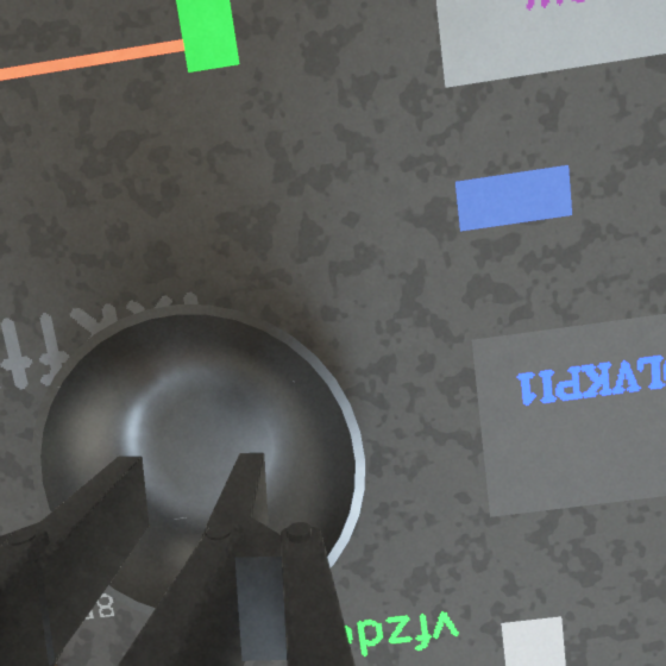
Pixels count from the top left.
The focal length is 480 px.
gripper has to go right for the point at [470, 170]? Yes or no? Yes.
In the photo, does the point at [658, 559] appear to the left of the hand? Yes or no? No.
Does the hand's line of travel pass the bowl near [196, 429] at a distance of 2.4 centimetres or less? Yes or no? Yes.
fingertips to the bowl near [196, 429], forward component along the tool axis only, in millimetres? Close to 38 millimetres.
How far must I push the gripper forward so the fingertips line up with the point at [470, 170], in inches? That'd be 1.7 inches.
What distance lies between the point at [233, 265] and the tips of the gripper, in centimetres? Estimated at 7.6 centimetres.
